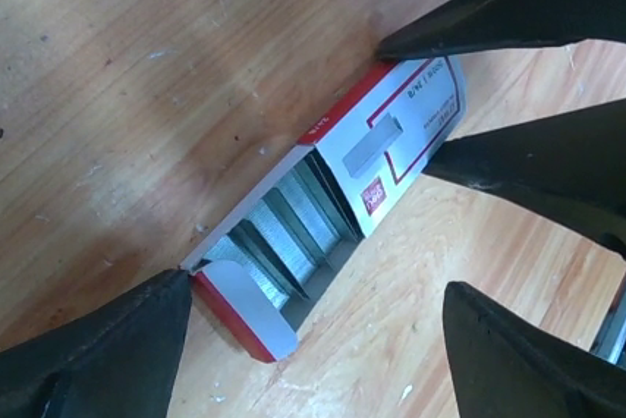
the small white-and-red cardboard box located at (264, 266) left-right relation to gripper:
Left
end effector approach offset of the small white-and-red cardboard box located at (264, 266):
1.3 cm
